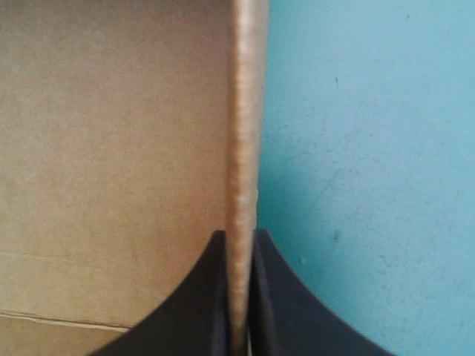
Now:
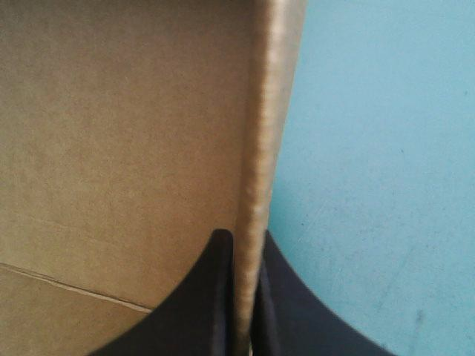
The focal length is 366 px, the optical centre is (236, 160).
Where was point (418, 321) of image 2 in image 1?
[327, 237]
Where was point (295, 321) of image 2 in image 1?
on the gripper
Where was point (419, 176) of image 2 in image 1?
[343, 102]
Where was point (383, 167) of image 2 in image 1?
[309, 95]
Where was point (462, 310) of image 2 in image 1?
[370, 227]
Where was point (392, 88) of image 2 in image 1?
[326, 16]
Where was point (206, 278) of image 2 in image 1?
on the gripper
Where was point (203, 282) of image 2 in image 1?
on the gripper
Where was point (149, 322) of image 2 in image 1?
on the gripper
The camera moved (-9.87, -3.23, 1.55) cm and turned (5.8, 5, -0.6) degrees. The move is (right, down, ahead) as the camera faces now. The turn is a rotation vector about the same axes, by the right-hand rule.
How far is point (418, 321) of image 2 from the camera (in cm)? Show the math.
Match in image 1: (327, 237)
Lens distortion: small
With the camera's turn undone = (327, 237) rotated by (-5.8, -5, 0.6) degrees = (295, 276)
Parallax in x = 295 - 418 = -123 px
Pixels from centre = 295 - 236 = 59 px
Depth = (focal length * move right - pixels from centre * move ahead) / parallax = (366 * (-9.87) - 59 * 1.55) / (-123) = (-3612.42 - 91.45) / (-123) = -3703.87 / (-123) = 30.1 cm
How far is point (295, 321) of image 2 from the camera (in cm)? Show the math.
Match in image 1: it moves with the camera, so can't triangulate
Estimated depth ~ 7.1 cm
